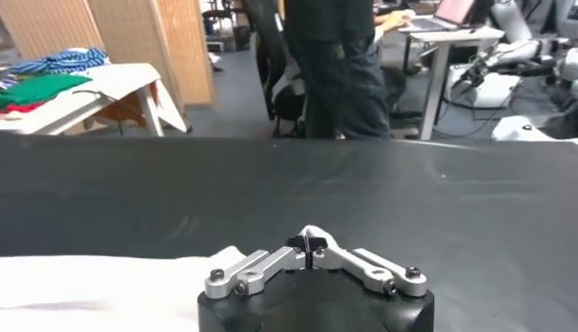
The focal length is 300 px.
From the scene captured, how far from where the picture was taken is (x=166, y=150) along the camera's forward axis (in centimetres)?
57.8

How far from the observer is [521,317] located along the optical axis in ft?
0.930

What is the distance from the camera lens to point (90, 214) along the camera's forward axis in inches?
17.26

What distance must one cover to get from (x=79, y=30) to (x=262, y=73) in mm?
1354

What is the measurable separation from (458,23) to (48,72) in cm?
169.2

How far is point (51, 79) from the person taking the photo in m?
0.958

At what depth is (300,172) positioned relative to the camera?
0.495 m

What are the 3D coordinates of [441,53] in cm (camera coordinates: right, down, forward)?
(70.6, -55.2, 139.2)

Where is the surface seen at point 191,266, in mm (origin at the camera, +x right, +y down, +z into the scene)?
(-114, 110, 341)

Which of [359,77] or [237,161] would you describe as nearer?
[237,161]

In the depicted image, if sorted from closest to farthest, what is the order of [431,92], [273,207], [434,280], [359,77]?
[434,280] → [273,207] → [359,77] → [431,92]

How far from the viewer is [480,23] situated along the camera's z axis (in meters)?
1.363

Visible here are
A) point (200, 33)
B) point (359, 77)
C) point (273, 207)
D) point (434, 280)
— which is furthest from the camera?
point (200, 33)

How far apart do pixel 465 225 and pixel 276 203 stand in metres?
0.253

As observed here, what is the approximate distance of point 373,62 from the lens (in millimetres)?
1063

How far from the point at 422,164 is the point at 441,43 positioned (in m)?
1.049

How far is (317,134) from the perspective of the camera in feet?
4.334

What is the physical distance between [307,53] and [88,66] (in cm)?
84.5

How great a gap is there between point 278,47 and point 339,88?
1.983 feet

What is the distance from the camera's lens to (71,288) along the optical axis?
326 millimetres

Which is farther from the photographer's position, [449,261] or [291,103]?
[291,103]

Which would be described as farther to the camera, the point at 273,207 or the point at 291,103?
the point at 291,103

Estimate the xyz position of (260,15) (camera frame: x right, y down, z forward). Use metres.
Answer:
(-0.146, -0.741, 1.415)
